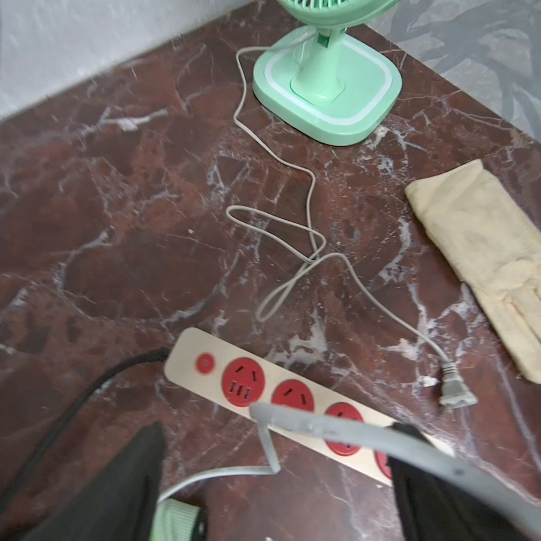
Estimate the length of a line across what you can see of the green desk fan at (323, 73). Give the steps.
Physical size ~ 21.7 cm
Edges: (254, 73), (399, 73)
Size in the image = 399 - 254 = 145 px
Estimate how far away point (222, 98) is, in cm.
43.1
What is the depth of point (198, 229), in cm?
34.4
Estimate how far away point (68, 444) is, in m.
0.253
